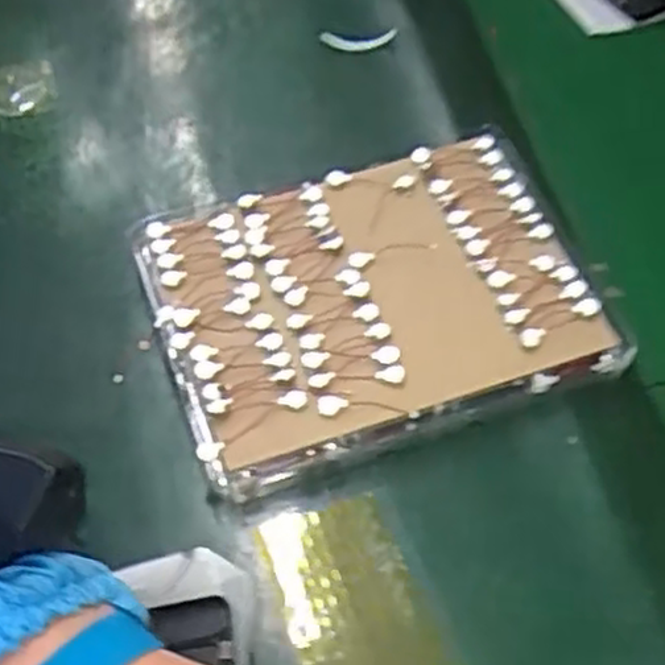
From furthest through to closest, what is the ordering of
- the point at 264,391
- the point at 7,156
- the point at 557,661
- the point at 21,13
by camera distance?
1. the point at 21,13
2. the point at 7,156
3. the point at 264,391
4. the point at 557,661

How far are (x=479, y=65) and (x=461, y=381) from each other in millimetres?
282

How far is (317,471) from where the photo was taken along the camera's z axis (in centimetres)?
44.3

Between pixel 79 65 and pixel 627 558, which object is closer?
pixel 627 558

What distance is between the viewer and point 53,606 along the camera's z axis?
319mm

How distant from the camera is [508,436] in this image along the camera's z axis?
1.512 ft

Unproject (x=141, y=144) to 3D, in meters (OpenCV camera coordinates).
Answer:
(-0.116, -0.113, 0.591)

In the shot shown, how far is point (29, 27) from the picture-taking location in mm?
628

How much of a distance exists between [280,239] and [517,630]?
0.761ft

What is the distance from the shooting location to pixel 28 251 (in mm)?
539

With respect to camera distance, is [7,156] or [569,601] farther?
[7,156]

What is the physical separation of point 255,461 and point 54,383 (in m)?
0.126

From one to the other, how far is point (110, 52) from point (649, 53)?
13.75 inches

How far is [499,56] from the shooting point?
2.127ft

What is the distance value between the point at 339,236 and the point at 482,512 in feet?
0.538

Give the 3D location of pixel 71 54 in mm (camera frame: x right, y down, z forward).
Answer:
(-160, -169, 603)

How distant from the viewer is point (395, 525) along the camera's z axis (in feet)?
1.437

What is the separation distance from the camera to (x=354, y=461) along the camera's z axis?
44.6 centimetres

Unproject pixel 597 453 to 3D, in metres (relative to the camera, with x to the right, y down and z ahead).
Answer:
(0.129, 0.060, 0.462)

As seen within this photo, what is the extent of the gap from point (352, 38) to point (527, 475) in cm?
32.7

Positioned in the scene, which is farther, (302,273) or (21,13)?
(21,13)

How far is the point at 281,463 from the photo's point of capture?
440 mm

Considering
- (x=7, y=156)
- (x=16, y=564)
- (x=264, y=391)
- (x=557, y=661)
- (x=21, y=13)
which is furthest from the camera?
(x=21, y=13)
